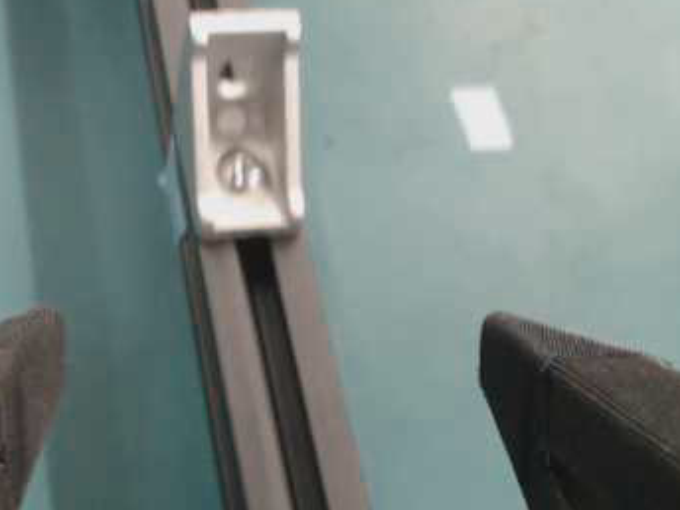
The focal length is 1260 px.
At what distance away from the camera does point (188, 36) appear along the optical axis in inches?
8.18

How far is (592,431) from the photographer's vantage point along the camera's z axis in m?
0.124

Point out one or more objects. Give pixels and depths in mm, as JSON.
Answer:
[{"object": "bracket", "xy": [242, 123], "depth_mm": 221}]

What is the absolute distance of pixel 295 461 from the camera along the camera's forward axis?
195mm

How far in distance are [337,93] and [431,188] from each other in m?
0.032

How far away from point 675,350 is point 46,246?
13.1 cm

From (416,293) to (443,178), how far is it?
3.2cm

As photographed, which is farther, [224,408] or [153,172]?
[153,172]

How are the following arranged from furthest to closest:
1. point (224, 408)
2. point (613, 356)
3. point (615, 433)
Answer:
point (224, 408) > point (613, 356) > point (615, 433)

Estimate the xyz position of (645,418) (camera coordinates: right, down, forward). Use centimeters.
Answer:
(2.7, 1.5, 11.5)

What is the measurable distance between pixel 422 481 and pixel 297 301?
0.159 ft

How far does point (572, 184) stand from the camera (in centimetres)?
28.7

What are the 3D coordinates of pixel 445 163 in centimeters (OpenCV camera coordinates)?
(2.3, -2.0, 28.3)

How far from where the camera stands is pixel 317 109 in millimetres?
286

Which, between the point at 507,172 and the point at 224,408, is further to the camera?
the point at 507,172

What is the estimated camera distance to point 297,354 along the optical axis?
0.204 meters

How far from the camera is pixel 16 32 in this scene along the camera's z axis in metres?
0.280

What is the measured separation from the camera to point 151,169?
0.868 feet
